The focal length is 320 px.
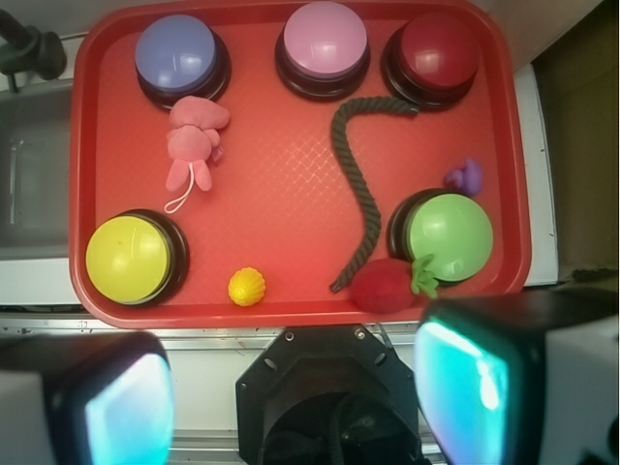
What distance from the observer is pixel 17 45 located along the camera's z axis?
0.27 m

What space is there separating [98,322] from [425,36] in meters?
0.40

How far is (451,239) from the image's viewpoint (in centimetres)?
25.4

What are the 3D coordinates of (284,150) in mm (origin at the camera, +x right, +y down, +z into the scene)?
(-9, -80, 294)

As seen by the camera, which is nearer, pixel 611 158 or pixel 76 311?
pixel 611 158

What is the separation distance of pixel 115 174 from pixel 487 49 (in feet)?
1.25

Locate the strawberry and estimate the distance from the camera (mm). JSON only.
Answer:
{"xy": [385, 286], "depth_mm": 245}

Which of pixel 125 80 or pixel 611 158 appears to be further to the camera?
pixel 125 80

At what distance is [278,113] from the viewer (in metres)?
0.30

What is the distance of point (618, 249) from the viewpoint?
0.800ft

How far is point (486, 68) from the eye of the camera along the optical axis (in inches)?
11.80

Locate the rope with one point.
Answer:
(360,184)

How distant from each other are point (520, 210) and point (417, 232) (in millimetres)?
114

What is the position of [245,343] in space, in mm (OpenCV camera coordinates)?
(-45, 97, 290)

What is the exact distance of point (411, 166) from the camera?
295 mm

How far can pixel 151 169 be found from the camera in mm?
294

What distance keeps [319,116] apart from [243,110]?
0.232 feet

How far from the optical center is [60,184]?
0.986 ft
